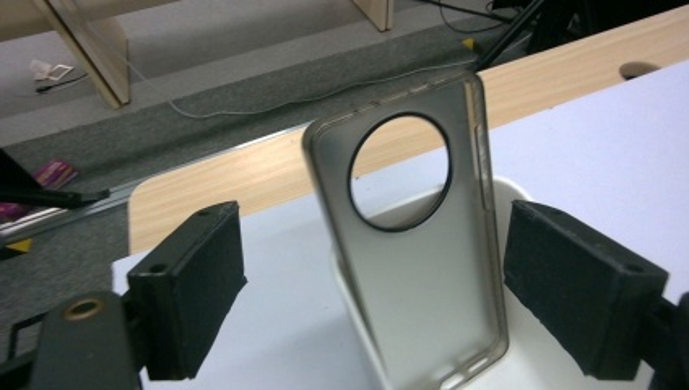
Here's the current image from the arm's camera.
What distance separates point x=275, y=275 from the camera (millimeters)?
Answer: 260 millimeters
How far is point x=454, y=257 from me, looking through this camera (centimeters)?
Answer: 16.1 centimeters
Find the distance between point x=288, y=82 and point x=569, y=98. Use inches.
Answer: 50.5 inches
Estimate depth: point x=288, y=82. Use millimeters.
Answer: 1503 millimeters
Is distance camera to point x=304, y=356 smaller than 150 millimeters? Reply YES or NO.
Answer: NO
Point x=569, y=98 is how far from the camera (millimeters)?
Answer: 376 millimeters
